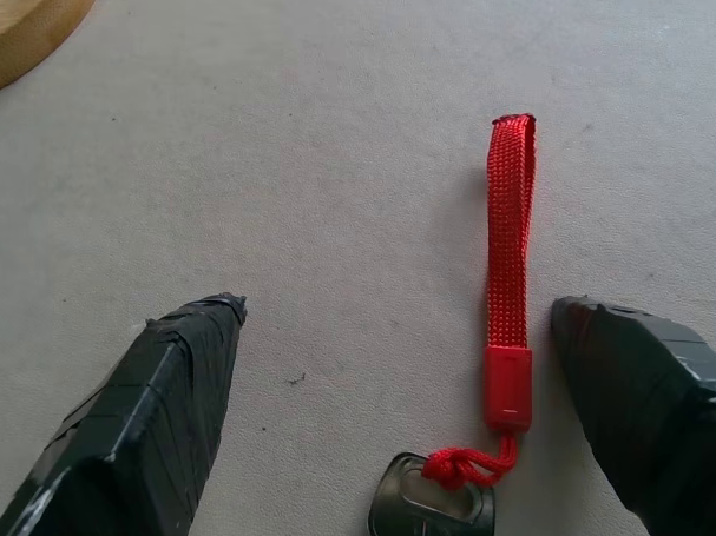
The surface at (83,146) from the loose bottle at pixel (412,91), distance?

I don't see the loose bottle anywhere in the frame.

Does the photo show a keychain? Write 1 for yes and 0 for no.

1

